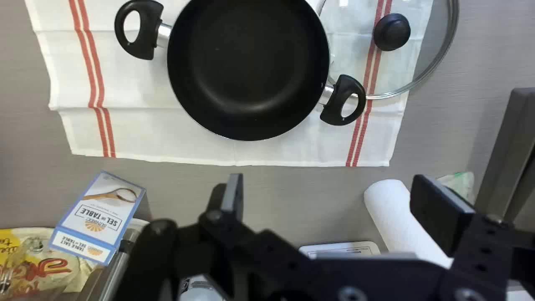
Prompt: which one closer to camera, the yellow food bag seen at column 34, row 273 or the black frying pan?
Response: Of the yellow food bag seen at column 34, row 273 and the black frying pan, the shallower in depth is the black frying pan.

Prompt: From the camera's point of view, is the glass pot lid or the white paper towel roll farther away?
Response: Of the white paper towel roll and the glass pot lid, the one farther from the camera is the white paper towel roll.

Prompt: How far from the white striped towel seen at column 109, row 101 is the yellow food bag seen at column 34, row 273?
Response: The distance from the yellow food bag seen at column 34, row 273 to the white striped towel seen at column 109, row 101 is 52.3 cm.

